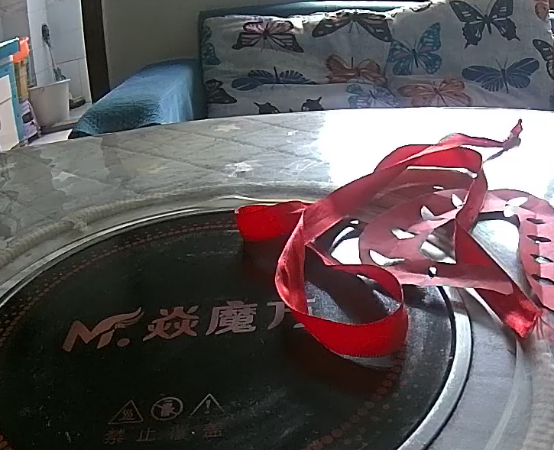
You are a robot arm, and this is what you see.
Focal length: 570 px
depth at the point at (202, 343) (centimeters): 21.7
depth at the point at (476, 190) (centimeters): 29.2
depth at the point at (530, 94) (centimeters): 165.8
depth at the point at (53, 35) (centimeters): 391.4
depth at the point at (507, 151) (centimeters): 38.1
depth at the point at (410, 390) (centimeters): 17.9
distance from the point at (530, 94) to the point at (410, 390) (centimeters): 172.4
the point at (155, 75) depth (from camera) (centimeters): 156.2
